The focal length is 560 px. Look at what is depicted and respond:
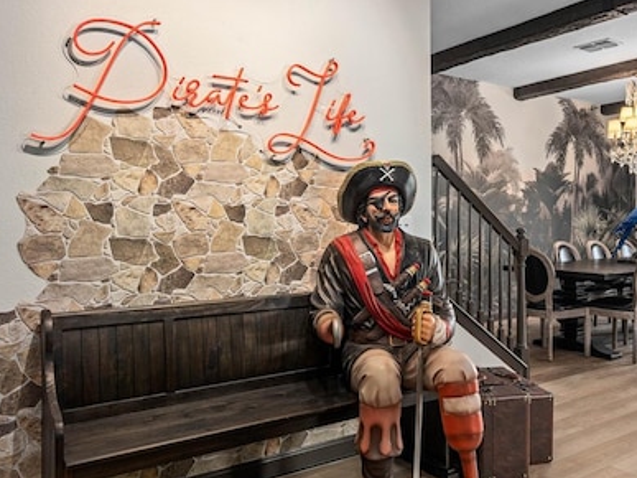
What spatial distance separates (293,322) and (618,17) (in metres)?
3.60

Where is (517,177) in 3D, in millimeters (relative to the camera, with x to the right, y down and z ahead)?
(2542, -788, 6971)

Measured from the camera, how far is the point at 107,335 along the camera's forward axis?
2.42 metres

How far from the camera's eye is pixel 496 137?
6.78m

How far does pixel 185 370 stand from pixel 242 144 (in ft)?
3.53

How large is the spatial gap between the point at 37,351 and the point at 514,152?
19.8ft

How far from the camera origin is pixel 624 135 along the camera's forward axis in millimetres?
5316

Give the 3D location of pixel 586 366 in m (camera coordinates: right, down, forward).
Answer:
(2.27, 1.08, 4.64)

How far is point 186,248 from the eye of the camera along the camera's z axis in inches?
106

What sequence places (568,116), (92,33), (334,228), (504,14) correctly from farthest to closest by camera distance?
1. (568,116)
2. (504,14)
3. (334,228)
4. (92,33)

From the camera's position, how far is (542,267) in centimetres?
485

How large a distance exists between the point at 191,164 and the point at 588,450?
8.37ft

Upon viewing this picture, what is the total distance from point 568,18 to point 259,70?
2.99 meters

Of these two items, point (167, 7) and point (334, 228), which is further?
point (334, 228)

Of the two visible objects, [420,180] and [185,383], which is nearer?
[185,383]

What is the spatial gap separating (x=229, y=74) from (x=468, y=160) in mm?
4377

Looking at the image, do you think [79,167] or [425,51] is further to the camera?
[425,51]

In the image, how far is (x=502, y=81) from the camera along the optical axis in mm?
6712

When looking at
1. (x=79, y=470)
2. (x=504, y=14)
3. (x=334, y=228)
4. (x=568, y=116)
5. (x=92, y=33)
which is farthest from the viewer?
(x=568, y=116)

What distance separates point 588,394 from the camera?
12.8 feet

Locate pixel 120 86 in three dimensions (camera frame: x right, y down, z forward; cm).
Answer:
(-85, -66, 250)

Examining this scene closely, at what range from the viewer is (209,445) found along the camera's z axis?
2.12m

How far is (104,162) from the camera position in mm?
2489
